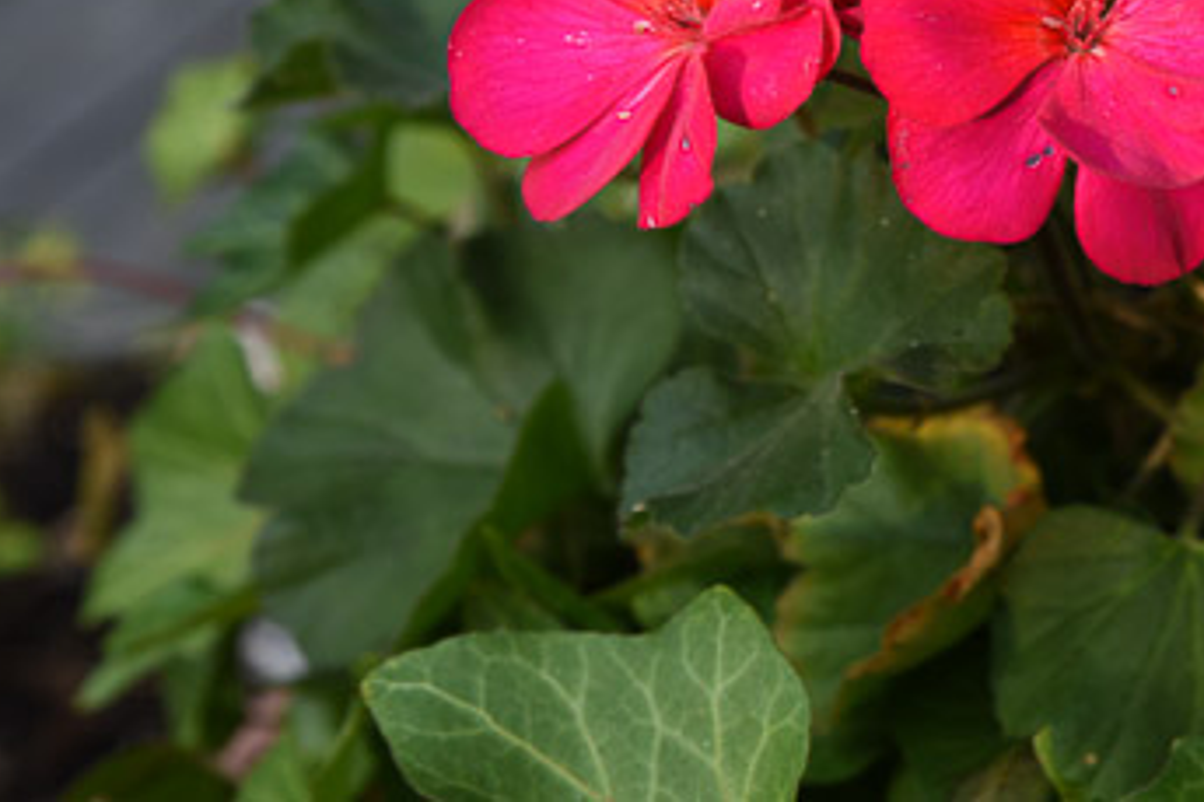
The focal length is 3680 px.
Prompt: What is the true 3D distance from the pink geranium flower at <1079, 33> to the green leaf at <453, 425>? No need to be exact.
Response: 130 mm

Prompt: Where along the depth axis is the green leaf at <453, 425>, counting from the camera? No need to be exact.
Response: 455 mm

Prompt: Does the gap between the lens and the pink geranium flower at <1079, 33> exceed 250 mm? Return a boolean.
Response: true

